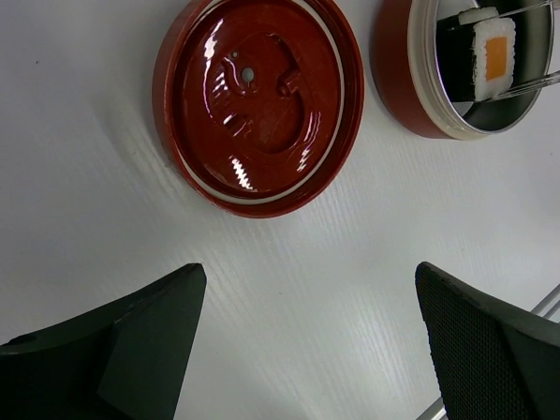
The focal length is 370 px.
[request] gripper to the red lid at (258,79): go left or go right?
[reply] left
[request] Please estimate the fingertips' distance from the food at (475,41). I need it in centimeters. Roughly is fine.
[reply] 16 centimeters
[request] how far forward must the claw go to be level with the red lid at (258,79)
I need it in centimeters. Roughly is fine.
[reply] 9 centimeters
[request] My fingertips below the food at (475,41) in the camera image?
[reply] yes
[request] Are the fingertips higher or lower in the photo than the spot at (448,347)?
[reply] higher
